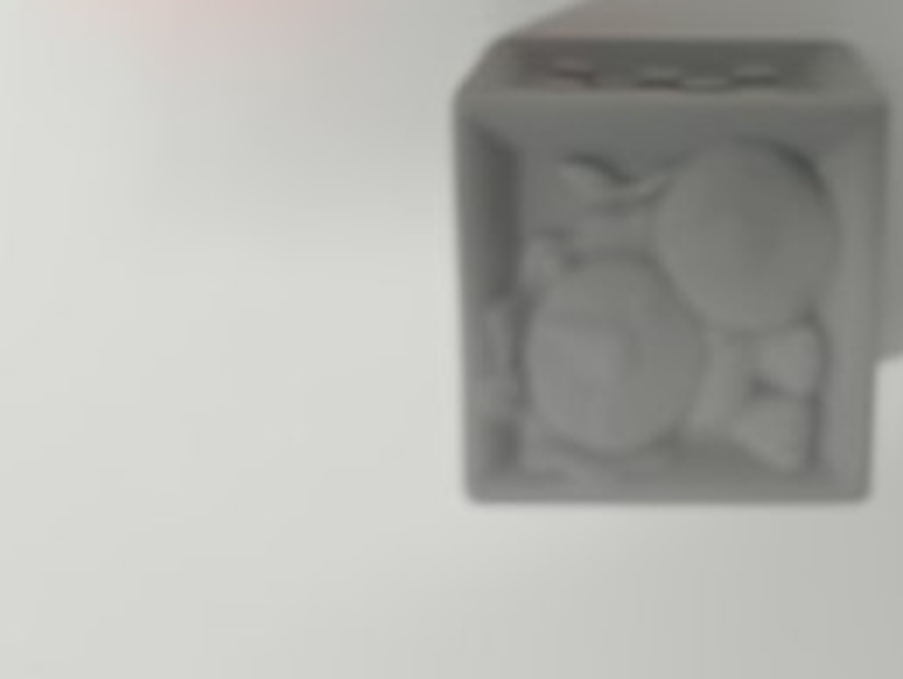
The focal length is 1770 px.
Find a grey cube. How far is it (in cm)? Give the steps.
Position in the image: (673, 204)
Edge pixels: (463, 271), (876, 271)
Size in pixels = 876 - 463 = 413 px
Physical size ~ 5.2 cm
Depth = focal length * physical size / size in pixels = 1770 * 5.2 / 413 = 22.3 cm
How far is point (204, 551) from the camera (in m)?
0.291
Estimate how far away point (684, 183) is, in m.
0.222
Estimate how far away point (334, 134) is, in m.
0.271
